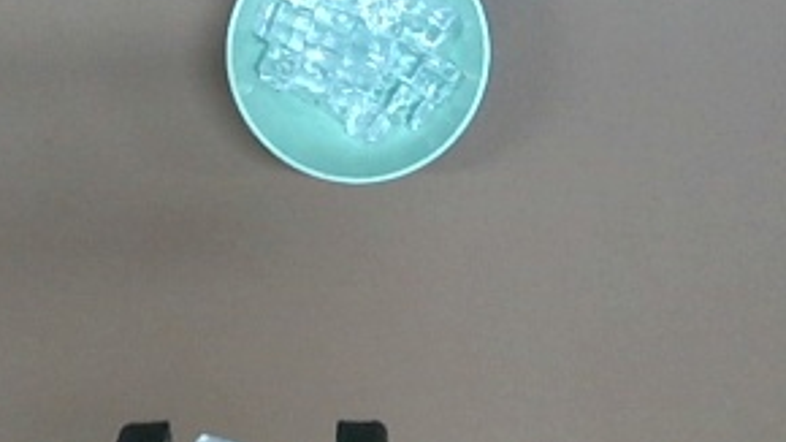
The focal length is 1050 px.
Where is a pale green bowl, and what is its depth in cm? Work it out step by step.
Pixel: (294, 126)
Endpoints: (229, 52), (489, 52)
Span in pixels = 489 - 229 = 260 px
Physical span ≈ 13.5 cm
Depth = focal length × physical span / span in pixels = 1050 × 13.5 / 260 = 54.5 cm
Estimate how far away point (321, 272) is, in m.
0.612
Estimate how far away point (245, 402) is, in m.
0.627
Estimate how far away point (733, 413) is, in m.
0.622
